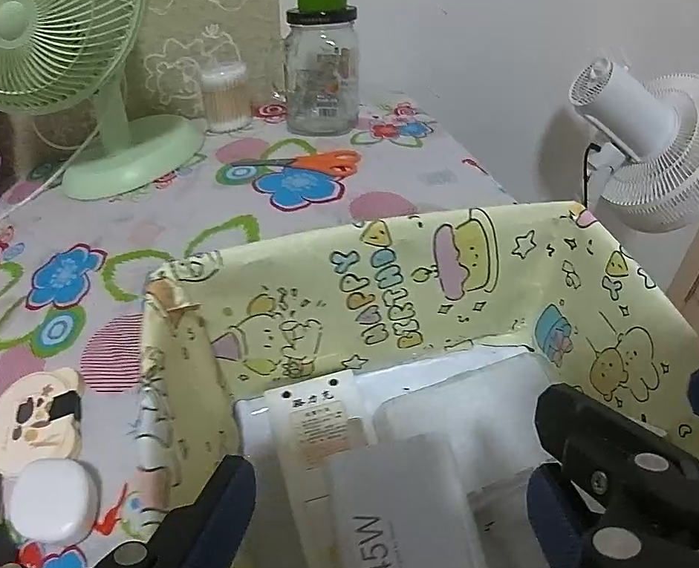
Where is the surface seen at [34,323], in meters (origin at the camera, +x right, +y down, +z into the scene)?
(-0.242, 0.021, 0.289)

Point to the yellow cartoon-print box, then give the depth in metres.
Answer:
[458,271], 0.201 metres

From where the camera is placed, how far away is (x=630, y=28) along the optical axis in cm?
60.9

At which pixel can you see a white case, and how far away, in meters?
(53, 497), 0.174 meters

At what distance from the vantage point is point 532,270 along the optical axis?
21.5 cm

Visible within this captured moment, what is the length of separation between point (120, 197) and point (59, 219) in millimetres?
70

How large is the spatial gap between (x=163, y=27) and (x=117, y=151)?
0.180m

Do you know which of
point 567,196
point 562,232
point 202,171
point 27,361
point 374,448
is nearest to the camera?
point 374,448

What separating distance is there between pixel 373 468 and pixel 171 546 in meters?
0.087

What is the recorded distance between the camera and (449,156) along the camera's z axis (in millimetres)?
448

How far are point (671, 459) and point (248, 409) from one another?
0.186m

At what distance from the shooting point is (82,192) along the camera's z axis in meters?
0.417

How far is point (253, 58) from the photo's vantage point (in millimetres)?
539

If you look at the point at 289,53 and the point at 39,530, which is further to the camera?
the point at 289,53

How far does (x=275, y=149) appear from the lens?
0.466 m

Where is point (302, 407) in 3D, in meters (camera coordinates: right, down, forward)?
(-0.022, 0.055, 0.200)

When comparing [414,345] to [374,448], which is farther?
[414,345]

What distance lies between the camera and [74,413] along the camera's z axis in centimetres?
22.3

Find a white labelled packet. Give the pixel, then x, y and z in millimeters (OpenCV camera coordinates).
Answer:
[310, 427], at (-18, 62, 192)

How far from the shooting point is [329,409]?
0.650 ft
